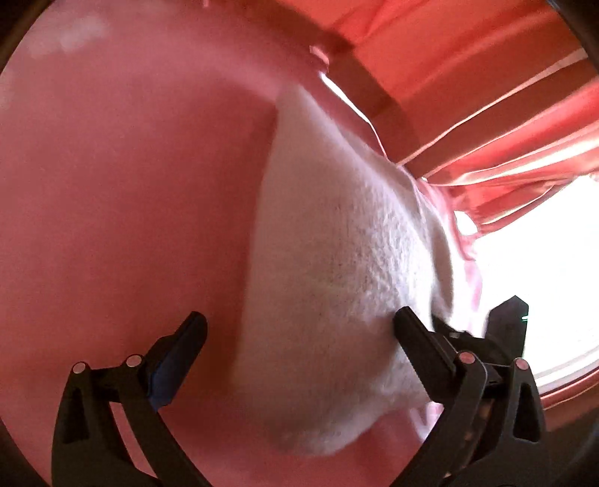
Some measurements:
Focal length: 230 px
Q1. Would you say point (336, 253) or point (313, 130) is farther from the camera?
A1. point (313, 130)

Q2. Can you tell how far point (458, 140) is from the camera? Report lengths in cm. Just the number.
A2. 35.8

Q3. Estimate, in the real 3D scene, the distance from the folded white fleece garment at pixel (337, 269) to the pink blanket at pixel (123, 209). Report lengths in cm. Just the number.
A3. 12.6

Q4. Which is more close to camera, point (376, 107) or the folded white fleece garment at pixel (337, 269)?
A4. folded white fleece garment at pixel (337, 269)

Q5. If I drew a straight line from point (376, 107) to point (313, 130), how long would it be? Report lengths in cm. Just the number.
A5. 31.8

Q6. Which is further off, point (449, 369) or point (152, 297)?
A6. point (152, 297)

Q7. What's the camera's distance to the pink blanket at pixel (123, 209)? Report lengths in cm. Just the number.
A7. 10.4

